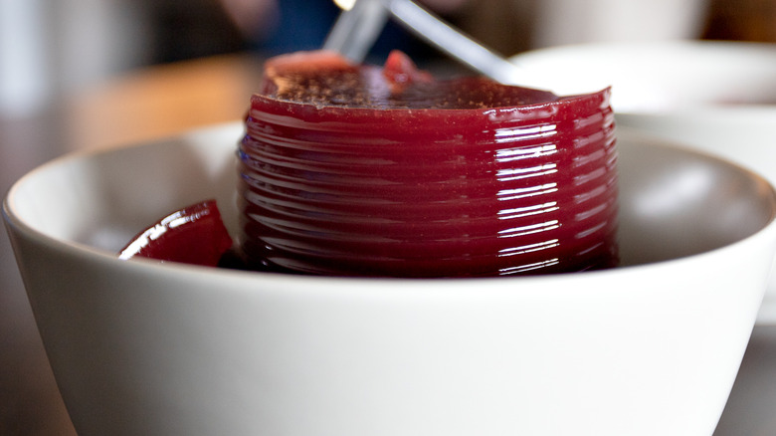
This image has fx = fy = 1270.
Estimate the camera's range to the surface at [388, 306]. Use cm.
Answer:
19.9
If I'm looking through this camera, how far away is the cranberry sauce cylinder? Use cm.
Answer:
24.0
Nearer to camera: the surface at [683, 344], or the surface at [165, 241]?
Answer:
surface at [683, 344]
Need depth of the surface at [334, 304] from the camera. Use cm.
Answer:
19.9
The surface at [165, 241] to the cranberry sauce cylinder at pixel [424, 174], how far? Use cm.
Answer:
6.1
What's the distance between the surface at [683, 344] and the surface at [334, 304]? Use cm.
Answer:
6.0
